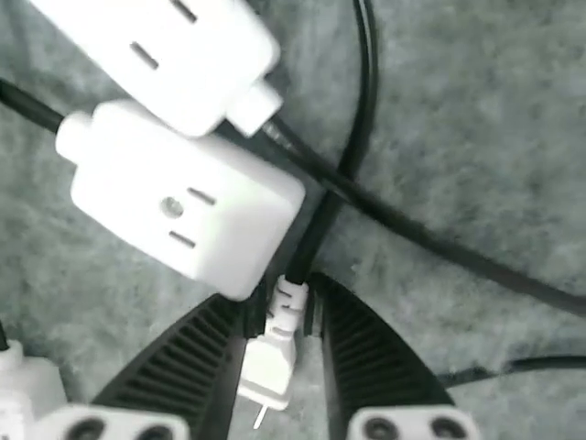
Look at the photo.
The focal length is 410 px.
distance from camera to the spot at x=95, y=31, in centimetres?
Maybe 8.0 cm.
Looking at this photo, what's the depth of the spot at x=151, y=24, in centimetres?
Maybe 8.0 cm.
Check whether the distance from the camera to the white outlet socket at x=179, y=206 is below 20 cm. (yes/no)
yes
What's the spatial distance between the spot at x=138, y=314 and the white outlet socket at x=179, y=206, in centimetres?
Just about 5.0 cm.
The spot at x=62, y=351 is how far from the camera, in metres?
Its depth is about 0.134 m.
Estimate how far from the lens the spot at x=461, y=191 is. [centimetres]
Roughly 11.0 cm.
